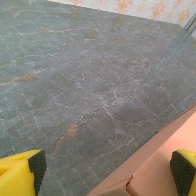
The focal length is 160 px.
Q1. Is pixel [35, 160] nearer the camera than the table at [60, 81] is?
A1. Yes.

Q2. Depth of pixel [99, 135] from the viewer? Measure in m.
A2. It's roughly 0.208 m from the lens.

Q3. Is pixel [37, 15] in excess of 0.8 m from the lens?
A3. No.

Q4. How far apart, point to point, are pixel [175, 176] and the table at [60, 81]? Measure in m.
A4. Roughly 0.198 m.

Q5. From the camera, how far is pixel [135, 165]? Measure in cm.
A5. About 10.3 cm from the camera.

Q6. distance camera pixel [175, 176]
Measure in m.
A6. The camera is 0.086 m from pixel [175, 176].

